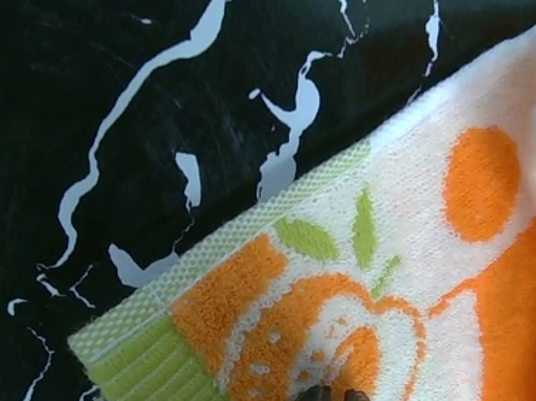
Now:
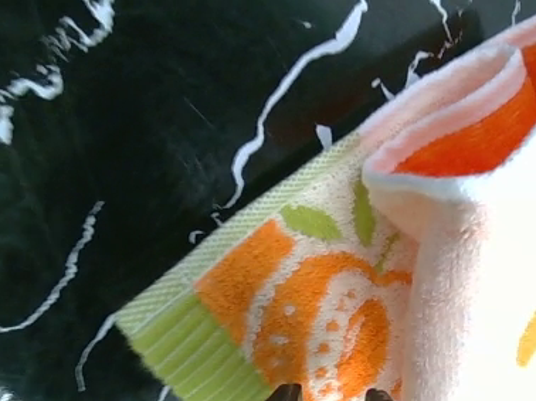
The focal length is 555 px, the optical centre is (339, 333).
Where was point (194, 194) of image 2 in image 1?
[5, 254]
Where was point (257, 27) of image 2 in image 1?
[69, 27]
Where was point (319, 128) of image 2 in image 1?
[179, 156]
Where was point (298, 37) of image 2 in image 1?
[134, 39]
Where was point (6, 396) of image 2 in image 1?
out of view
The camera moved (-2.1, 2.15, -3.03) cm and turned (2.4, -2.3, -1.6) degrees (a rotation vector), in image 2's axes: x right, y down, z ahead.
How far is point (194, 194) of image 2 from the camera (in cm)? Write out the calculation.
Same point in image 1: (5, 254)
Lens distortion: small
Without the rotation = (5, 254) rotated by (-2.4, 2.3, 1.6) degrees = (38, 270)
Shift in x = 38 - 194 = -156 px
Pixels from centre = 38 - 339 = -301 px
Depth = (focal length * move right - pixels from centre * move ahead) / shift = (555 * (-2.1) - (-301) * (-3.03)) / (-156) = (-1165.5 - 912.03) / (-156) = -2077.53 / (-156) = 13.3 cm
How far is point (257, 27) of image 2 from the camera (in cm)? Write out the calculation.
Same point in image 1: (69, 27)
Lens distortion: too large to triangulate
Estimated depth ≈ 12.5 cm
